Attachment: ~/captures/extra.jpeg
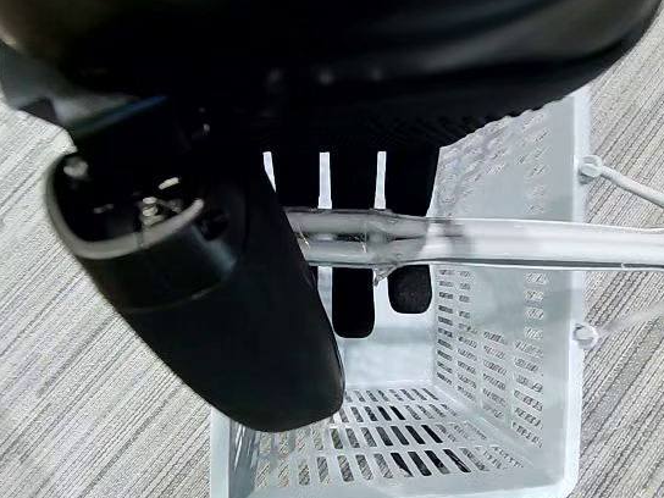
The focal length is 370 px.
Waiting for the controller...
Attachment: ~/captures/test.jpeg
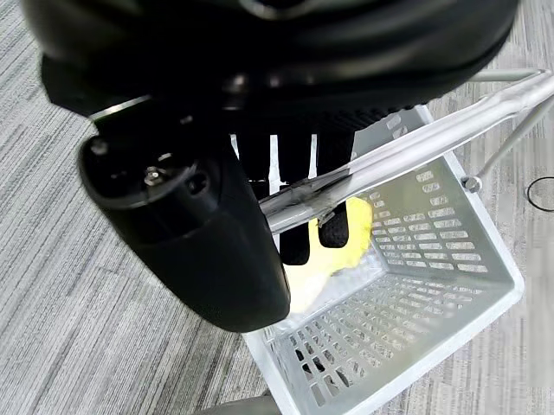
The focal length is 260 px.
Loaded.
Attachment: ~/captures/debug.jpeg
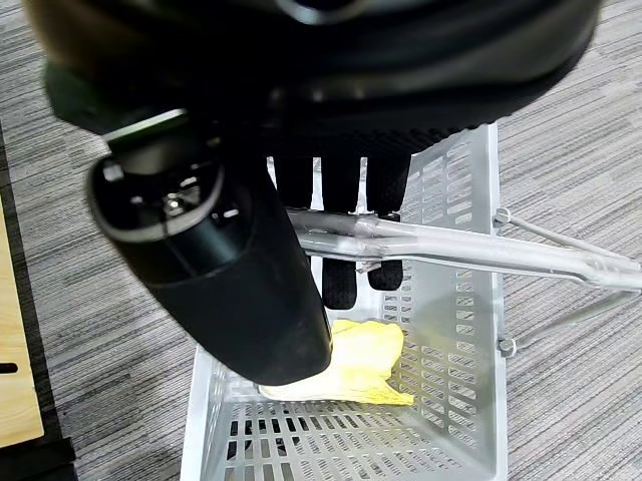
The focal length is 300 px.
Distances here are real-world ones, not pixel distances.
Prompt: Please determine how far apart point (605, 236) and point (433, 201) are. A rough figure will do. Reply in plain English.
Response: Measured point to point, point (605, 236) and point (433, 201) are 25 inches apart.

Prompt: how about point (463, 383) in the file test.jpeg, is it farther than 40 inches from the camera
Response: no

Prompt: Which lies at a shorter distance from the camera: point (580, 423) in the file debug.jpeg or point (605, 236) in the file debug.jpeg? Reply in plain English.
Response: Out of point (580, 423) in the file debug.jpeg and point (605, 236) in the file debug.jpeg, closest to the camera is point (580, 423) in the file debug.jpeg.

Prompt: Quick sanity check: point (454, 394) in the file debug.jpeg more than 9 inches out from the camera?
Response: yes

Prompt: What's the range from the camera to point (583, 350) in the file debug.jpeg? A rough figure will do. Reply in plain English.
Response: The range from the camera to point (583, 350) in the file debug.jpeg is 24 inches.

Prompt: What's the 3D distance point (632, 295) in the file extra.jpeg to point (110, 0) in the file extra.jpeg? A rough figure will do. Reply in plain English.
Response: Between point (632, 295) in the file extra.jpeg and point (110, 0) in the file extra.jpeg, the distance is 31 inches.

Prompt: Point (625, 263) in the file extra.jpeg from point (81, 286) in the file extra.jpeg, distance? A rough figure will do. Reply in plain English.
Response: Between point (625, 263) in the file extra.jpeg and point (81, 286) in the file extra.jpeg, the distance is 36 inches.

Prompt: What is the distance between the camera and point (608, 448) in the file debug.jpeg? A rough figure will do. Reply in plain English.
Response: The camera's distance to point (608, 448) in the file debug.jpeg comes out to 22 inches.

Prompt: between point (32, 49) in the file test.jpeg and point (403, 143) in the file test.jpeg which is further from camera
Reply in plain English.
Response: Of point (32, 49) in the file test.jpeg and point (403, 143) in the file test.jpeg, the camera is farther from point (32, 49) in the file test.jpeg.

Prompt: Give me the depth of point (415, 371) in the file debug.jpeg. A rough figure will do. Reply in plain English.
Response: Point (415, 371) in the file debug.jpeg sits 14 inches from the camera.

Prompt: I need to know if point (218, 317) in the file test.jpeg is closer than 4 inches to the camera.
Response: yes

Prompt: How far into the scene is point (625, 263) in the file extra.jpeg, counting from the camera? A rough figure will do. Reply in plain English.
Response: Point (625, 263) in the file extra.jpeg lies at roughly 5 inches from the camera.

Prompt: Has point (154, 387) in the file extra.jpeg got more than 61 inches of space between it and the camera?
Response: no

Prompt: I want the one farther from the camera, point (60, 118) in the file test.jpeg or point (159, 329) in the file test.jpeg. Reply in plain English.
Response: Given point (60, 118) in the file test.jpeg and point (159, 329) in the file test.jpeg, the farther one from the lens is point (60, 118) in the file test.jpeg.

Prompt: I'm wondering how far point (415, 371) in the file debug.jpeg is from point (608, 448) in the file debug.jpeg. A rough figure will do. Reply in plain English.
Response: The distance of point (608, 448) in the file debug.jpeg from point (415, 371) in the file debug.jpeg is about 21 inches.

